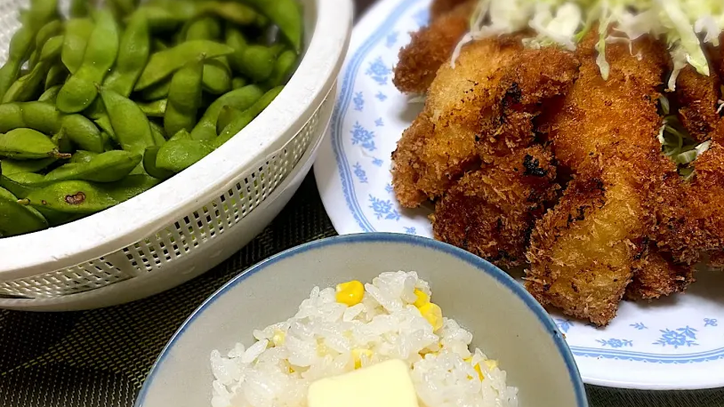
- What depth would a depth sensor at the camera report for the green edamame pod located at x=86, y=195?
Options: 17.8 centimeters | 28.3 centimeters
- 28.3 centimeters
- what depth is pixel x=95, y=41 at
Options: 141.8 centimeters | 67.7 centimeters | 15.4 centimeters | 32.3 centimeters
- 32.3 centimeters
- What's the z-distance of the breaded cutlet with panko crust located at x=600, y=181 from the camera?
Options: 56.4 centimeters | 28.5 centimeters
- 28.5 centimeters
